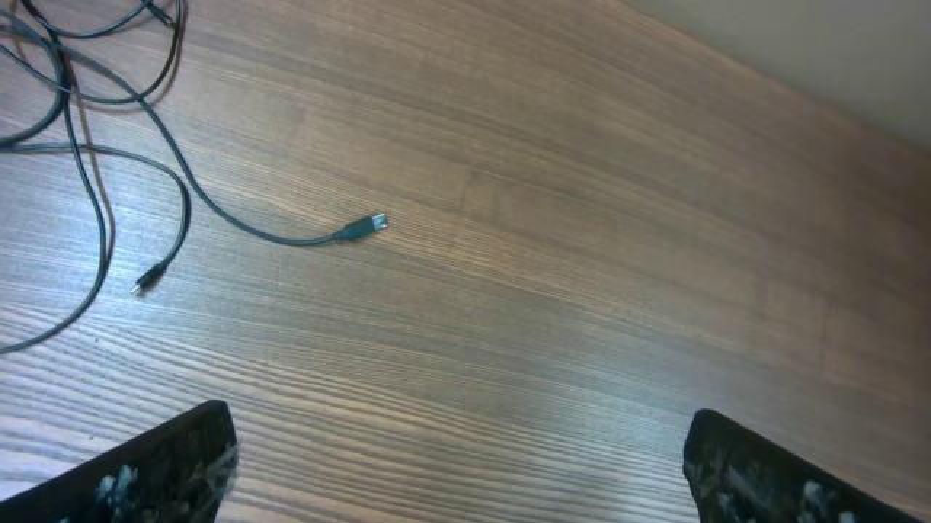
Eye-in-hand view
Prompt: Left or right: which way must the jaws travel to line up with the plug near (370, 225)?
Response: left

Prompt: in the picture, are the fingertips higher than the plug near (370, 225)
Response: no

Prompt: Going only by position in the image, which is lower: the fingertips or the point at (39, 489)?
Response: the point at (39, 489)

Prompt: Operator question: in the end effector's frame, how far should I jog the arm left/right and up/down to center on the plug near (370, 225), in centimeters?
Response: left by 8.5 centimeters; down by 8.2 centimeters

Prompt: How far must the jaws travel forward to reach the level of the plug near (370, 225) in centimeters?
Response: 31.7 centimeters

